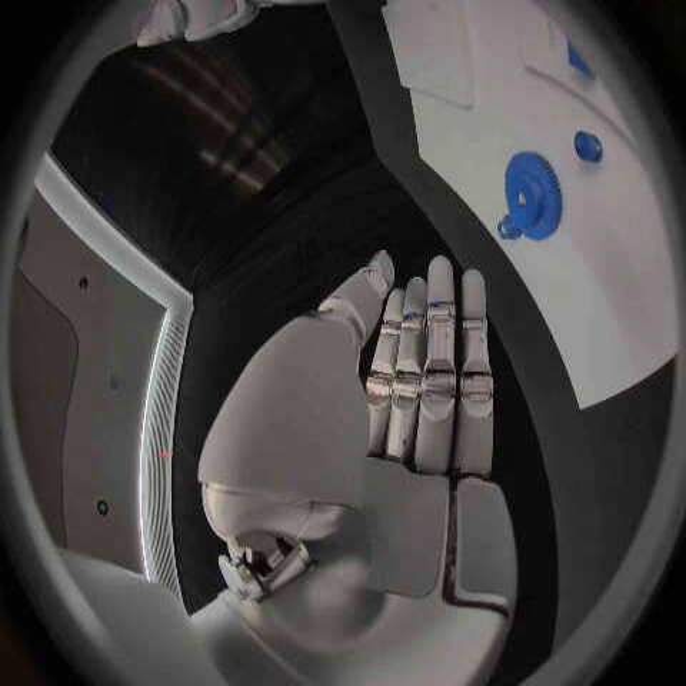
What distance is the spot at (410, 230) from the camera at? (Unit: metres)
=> 0.841 m
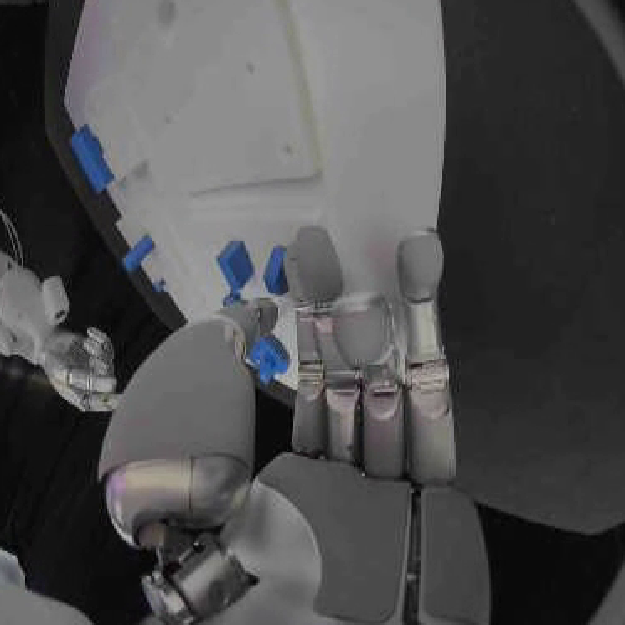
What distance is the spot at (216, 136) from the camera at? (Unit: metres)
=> 0.095 m
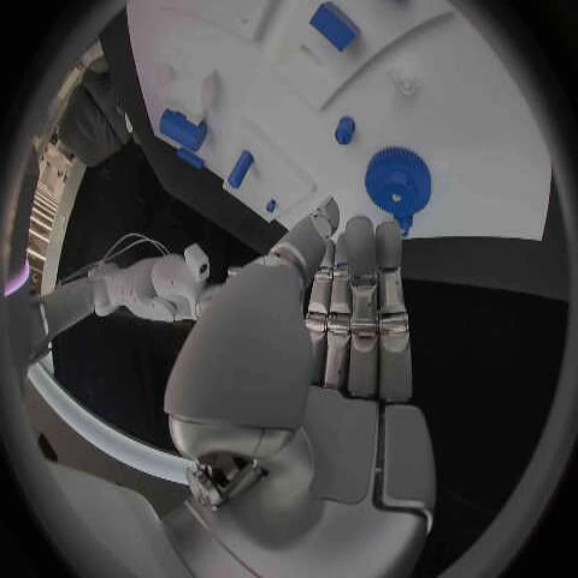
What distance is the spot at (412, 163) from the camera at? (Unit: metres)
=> 0.088 m
